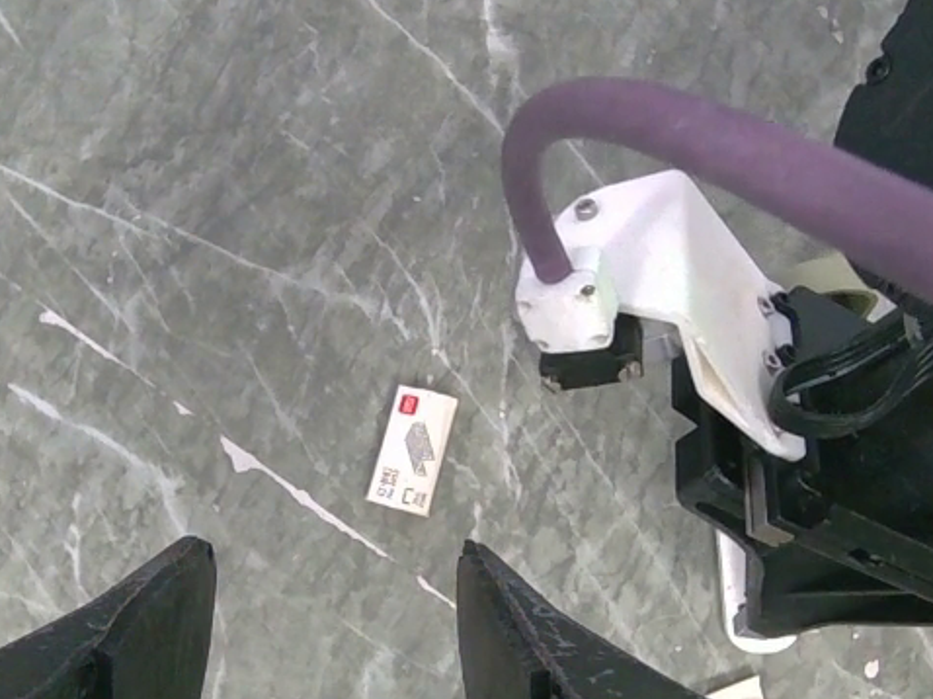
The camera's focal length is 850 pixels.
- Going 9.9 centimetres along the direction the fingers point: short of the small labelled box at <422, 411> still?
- yes
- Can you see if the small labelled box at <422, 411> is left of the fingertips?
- no
